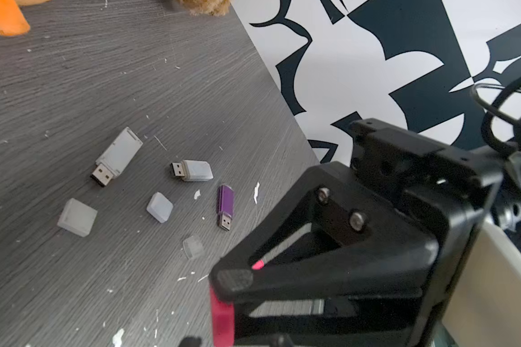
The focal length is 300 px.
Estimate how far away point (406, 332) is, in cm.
12.5
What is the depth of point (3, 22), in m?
0.157
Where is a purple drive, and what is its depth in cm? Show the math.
Pixel: (226, 192)
Edges: (224, 229), (226, 184)
Span in the image = sqrt((226 - 224)^2 + (229 - 184)^2) = 45 px
True span: about 4.7 cm
Depth = focal length * true span / span in the image = 300 * 4.7 / 45 = 31.3 cm
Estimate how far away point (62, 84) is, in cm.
21.9
